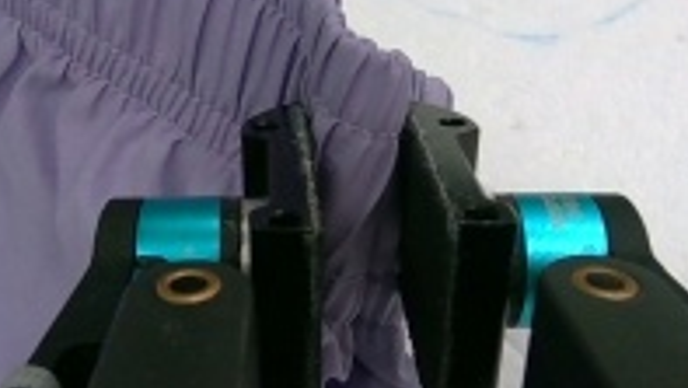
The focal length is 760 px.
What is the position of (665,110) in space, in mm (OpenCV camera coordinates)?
(76, -20, 186)

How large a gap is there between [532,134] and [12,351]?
12.9cm

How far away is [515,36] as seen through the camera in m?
0.20

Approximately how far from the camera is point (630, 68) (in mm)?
194

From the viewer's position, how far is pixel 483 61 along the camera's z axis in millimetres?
200

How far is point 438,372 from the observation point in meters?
0.09

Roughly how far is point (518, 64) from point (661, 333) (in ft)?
0.46

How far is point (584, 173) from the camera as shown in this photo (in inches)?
7.06

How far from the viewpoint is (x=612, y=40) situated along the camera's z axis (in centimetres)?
19.9

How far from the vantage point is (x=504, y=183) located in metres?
0.18

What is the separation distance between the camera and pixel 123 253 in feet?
0.25

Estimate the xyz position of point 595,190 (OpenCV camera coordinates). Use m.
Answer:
(0.057, -0.001, 0.177)

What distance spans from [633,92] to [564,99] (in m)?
0.02

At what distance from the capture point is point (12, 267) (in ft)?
0.54

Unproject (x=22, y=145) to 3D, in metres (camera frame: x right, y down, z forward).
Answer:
(-0.072, -0.011, 0.165)

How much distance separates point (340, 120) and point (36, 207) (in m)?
0.09
